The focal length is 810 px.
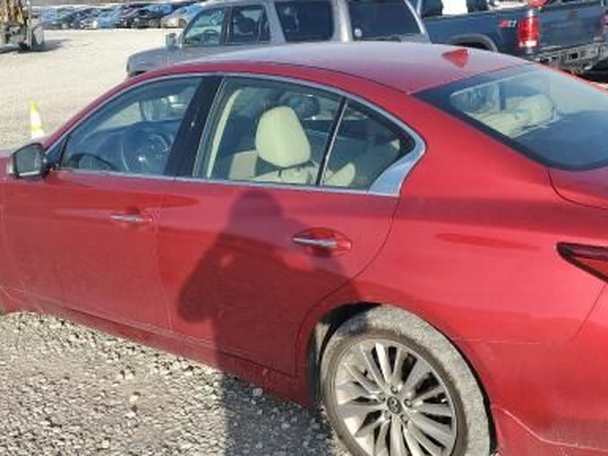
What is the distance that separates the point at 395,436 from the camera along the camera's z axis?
312 cm

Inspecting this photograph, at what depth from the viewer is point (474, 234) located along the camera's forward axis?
271 cm

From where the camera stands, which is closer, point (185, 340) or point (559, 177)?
point (559, 177)

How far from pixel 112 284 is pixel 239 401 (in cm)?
86

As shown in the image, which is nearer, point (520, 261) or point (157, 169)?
point (520, 261)

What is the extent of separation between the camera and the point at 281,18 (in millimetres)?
10162

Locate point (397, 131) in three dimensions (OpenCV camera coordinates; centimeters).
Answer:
(36, -37, 308)

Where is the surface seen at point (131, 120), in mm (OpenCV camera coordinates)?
(-903, -563, 4366)

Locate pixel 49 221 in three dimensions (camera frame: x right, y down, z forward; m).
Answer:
(-1.32, -0.03, 4.31)

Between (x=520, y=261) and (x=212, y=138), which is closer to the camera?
(x=520, y=261)

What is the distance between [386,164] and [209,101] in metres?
1.04

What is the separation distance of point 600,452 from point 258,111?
1989mm

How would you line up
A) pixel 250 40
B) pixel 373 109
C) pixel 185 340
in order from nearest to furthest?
pixel 373 109
pixel 185 340
pixel 250 40

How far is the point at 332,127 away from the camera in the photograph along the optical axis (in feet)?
10.8

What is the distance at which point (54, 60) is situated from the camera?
98.9 feet

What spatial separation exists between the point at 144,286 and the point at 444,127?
170 centimetres

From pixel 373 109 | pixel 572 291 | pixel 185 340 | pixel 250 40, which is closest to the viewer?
pixel 572 291

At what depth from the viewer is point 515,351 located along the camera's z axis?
2.64m

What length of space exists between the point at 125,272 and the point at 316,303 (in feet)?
3.95

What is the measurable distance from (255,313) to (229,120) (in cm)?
88

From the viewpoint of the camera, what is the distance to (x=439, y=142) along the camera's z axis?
2964mm

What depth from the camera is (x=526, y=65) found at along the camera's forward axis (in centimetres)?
373

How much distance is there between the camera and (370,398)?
316 centimetres
